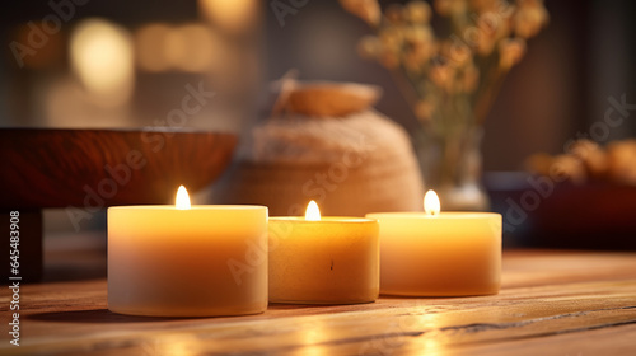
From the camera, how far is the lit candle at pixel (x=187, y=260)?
67.7 centimeters
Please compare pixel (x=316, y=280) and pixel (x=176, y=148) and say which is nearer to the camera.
Pixel (x=316, y=280)
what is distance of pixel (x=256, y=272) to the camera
69.0 centimeters
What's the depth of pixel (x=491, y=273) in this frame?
79.1 centimeters
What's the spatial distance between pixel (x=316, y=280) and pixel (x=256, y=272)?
5.2 centimeters
